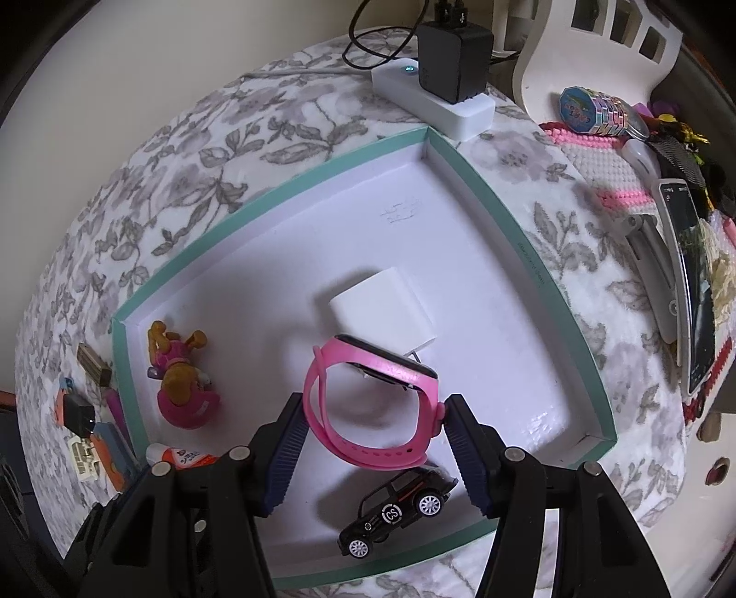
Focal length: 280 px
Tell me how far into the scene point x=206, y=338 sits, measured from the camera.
about 17.0 centimeters
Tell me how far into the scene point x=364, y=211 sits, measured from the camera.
about 18.1 centimeters
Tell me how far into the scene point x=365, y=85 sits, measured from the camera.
about 21.6 centimeters
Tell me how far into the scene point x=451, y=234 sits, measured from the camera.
about 17.1 centimeters
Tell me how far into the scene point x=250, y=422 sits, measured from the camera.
about 16.3 centimeters
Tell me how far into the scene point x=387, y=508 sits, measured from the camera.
about 11.8 centimeters
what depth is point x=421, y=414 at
about 11.2 centimeters
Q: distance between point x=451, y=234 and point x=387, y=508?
about 16.2 centimeters
